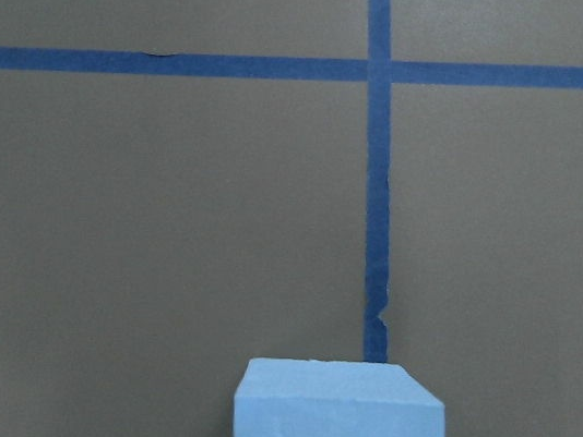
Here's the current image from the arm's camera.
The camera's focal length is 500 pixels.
Q: Give me the depth of pixel (99, 207).
A: 8.4 inches.
Q: Length of the straight line joining pixel (559, 122) and pixel (99, 207)?
A: 7.9 inches.
Q: Tell me the distance from the viewpoint to pixel (125, 116).
A: 8.5 inches.
Q: What is the depth value of pixel (449, 81)?
A: 8.6 inches.
Q: Could you estimate how far pixel (146, 246) is from the camera?
A: 8.4 inches.
Q: What is the true 3D distance from pixel (151, 323) to pixel (449, 81)?
A: 6.5 inches.
